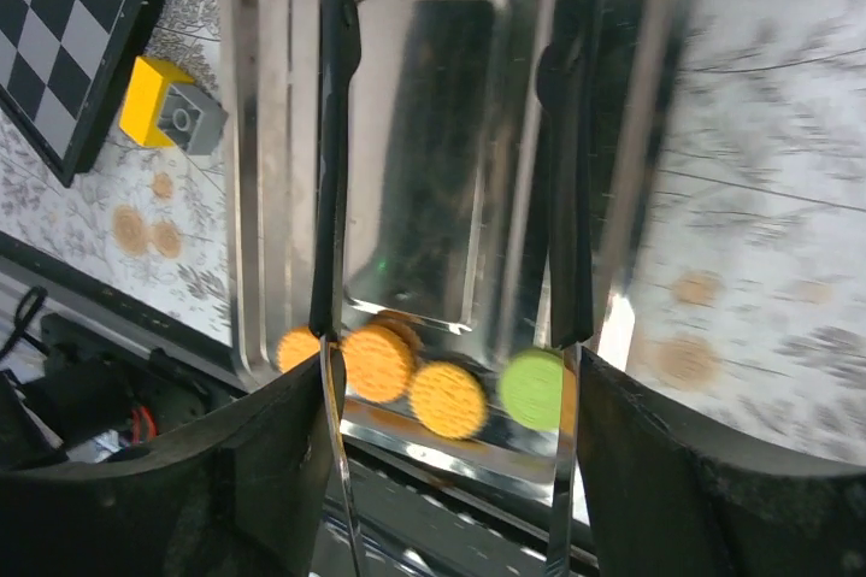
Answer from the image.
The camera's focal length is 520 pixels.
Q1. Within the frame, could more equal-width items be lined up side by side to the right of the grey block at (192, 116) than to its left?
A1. Yes.

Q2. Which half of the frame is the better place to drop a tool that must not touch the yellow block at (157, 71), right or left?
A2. Right.

